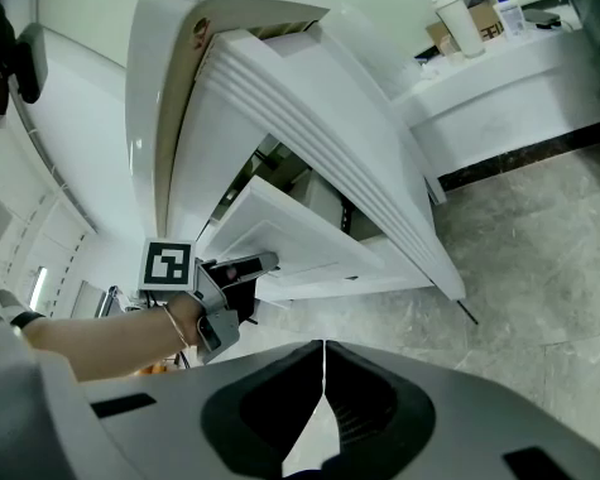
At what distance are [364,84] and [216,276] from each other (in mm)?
547

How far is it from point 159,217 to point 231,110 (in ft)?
0.990

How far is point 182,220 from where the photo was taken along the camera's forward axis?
0.402 metres

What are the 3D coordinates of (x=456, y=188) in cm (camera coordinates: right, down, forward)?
(60.5, -21.2, 58.9)

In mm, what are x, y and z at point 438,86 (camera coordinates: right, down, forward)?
(352, -422, 351)

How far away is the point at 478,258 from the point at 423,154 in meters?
0.390

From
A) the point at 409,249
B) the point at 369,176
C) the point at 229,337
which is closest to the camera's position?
the point at 369,176

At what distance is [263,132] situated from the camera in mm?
182

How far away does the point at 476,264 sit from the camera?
1.447 ft

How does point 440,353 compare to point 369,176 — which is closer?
point 369,176

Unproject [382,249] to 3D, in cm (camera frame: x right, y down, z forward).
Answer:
(13.8, 1.5, 30.1)

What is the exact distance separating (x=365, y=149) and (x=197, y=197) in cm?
27.6

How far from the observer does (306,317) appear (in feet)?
3.172

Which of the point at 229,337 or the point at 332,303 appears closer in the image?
the point at 229,337

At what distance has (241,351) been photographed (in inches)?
54.09

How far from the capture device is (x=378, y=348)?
1.935 ft

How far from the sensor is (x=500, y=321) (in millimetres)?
323

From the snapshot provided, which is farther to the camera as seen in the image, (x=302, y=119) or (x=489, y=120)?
(x=489, y=120)

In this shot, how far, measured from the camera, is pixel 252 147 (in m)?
0.201

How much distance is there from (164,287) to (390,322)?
67.3 cm

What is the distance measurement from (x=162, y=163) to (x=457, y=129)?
0.724 meters

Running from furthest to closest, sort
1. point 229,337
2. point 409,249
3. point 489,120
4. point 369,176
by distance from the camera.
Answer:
1. point 489,120
2. point 409,249
3. point 229,337
4. point 369,176

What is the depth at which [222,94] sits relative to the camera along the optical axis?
0.146m
